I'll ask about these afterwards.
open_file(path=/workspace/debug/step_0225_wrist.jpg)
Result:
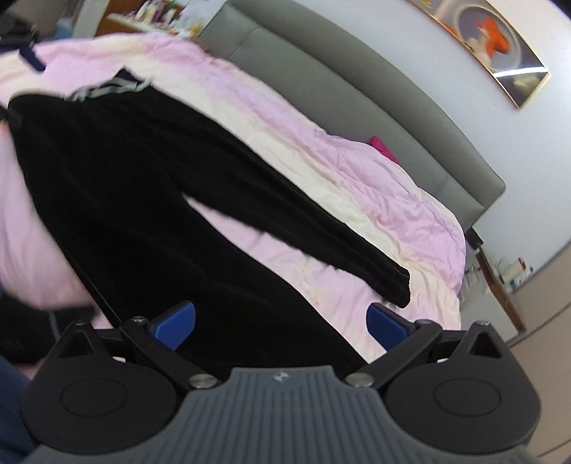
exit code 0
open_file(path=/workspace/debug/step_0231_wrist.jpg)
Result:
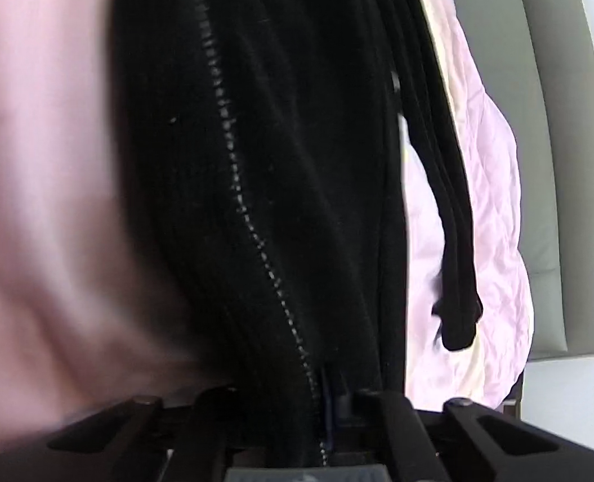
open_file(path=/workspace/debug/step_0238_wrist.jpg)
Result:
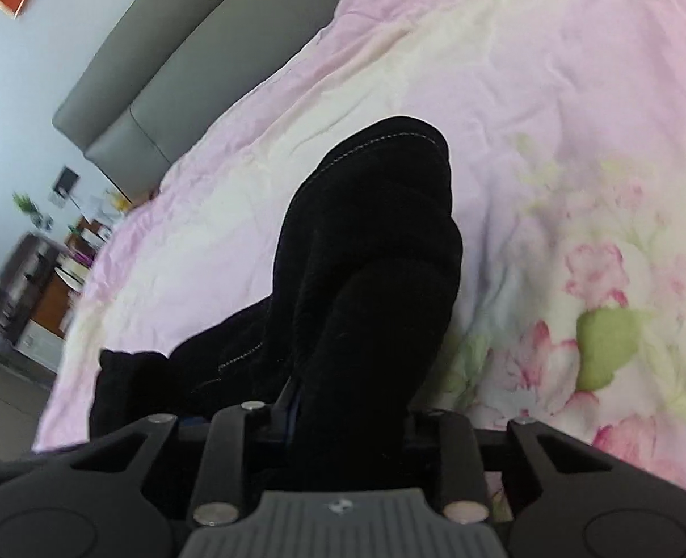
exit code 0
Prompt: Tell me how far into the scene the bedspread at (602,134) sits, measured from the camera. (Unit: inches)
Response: Approx. 8.7 in.

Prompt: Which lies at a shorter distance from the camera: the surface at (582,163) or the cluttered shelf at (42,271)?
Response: The surface at (582,163).

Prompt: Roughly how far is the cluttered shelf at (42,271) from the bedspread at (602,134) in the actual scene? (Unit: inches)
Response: Approx. 85.5 in.

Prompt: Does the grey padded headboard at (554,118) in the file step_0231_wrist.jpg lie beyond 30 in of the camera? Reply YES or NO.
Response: YES.

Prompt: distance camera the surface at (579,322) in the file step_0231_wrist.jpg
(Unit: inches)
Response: Approx. 42.8 in.

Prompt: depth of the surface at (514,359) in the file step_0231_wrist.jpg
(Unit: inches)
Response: Approx. 31.5 in.

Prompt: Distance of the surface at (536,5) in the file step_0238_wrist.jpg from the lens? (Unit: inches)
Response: Approx. 14.1 in.

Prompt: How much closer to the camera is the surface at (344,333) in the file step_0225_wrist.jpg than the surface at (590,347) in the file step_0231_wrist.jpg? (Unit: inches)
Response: 27.1 in.

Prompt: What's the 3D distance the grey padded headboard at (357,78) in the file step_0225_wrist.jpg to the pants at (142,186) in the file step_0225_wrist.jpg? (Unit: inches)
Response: Approx. 42.5 in.

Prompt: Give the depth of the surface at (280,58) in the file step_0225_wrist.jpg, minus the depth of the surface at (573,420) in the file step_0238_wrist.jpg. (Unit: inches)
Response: 35.0 in.

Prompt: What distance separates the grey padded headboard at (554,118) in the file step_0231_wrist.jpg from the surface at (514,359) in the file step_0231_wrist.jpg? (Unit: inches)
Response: Approx. 28.2 in.

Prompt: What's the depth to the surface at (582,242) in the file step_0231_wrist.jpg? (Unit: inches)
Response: Approx. 41.3 in.

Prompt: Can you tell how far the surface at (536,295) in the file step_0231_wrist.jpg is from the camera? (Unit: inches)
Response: Approx. 43.2 in.

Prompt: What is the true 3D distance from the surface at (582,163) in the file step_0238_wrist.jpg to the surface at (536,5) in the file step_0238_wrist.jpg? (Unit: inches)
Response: Approx. 10.8 in.

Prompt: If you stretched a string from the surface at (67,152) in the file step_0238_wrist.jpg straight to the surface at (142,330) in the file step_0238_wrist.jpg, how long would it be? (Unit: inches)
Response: Approx. 51.2 in.

